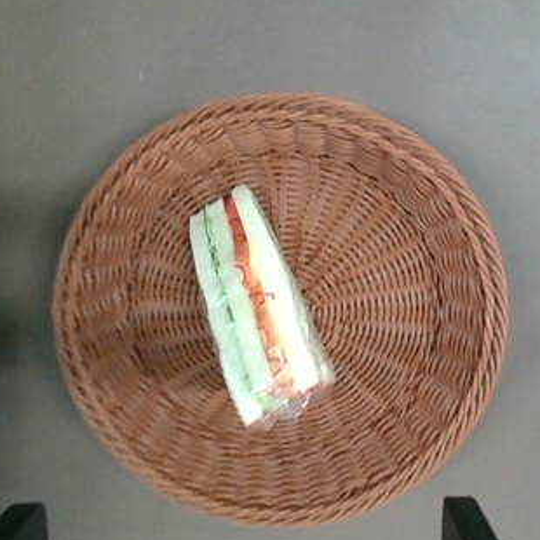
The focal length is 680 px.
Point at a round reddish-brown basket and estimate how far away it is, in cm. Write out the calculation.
Location: (382, 229)
Opposite edges: (54, 309), (507, 309)
Size in the image = 507 - 54 = 453 px
True size: about 29.2 cm
Depth = focal length * true size / size in the image = 680 * 29.2 / 453 = 43.8 cm
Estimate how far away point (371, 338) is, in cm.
48.5
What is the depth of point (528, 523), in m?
0.55
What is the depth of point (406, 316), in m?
0.48
